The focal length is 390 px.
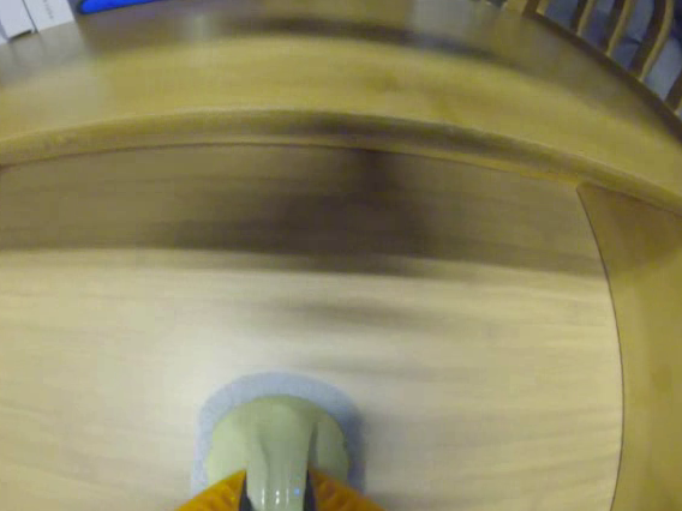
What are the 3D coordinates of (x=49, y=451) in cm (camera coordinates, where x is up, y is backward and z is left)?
(-10.9, -13.0, 14.8)

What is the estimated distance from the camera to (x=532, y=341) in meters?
0.20

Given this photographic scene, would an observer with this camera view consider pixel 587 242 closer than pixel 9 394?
No

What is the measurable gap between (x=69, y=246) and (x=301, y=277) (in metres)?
0.15

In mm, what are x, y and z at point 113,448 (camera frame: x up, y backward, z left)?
(-103, -139, 108)

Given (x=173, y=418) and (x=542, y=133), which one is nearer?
(x=542, y=133)

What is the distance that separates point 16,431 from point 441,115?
26.2cm

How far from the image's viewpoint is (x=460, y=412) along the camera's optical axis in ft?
0.56

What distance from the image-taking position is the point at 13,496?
4.24 inches

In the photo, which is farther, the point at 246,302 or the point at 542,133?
the point at 246,302

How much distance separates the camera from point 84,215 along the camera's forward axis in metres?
0.21

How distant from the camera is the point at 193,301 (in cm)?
18.6

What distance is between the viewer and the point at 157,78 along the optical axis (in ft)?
0.39

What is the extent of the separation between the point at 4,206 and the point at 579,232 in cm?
43.1

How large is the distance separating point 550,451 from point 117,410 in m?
0.23

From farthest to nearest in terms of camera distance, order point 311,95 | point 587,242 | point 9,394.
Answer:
1. point 587,242
2. point 9,394
3. point 311,95

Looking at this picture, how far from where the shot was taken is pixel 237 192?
228 millimetres

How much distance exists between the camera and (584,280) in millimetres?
224

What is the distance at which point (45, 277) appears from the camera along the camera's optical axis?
7.23 inches

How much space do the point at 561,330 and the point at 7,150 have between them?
0.29 metres

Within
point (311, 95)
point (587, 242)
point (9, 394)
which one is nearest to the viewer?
point (311, 95)

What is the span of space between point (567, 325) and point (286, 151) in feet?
0.72

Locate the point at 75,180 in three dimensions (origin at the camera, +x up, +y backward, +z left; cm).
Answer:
(7.3, -22.7, 18.5)
